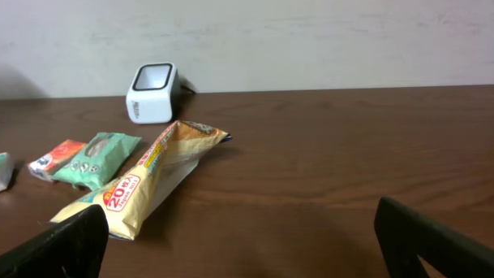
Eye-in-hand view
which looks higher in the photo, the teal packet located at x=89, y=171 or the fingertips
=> the teal packet located at x=89, y=171
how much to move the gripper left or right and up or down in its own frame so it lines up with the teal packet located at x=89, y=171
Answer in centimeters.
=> 20.0 cm left; 12.7 cm down
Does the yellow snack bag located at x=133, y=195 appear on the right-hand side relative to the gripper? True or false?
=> false
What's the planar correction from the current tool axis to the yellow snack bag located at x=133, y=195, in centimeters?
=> 9.8 cm left; 8.8 cm down
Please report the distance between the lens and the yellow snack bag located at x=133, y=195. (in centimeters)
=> 24.8 cm
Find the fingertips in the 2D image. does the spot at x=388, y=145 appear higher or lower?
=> higher
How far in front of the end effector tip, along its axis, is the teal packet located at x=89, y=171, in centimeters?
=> 22.7 cm
